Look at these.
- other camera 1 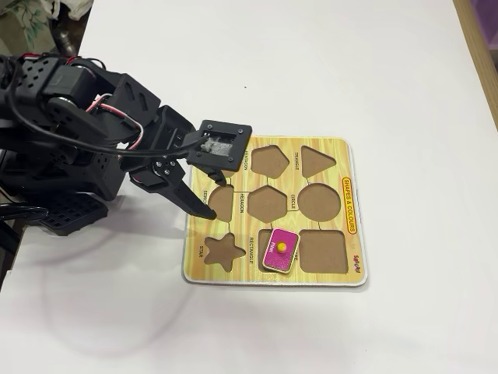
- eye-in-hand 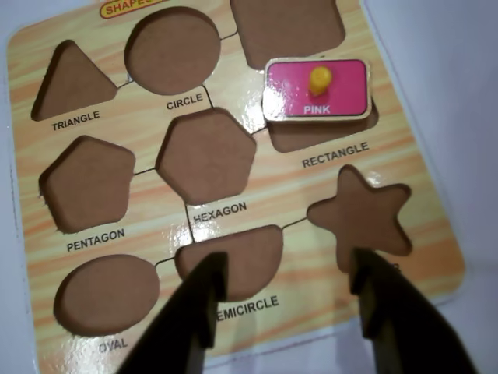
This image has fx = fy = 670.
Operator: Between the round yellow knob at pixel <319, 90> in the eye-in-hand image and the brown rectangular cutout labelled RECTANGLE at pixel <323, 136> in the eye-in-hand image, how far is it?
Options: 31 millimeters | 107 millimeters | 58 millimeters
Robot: 31 millimeters
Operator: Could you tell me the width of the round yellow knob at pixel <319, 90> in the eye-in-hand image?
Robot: 14 millimeters
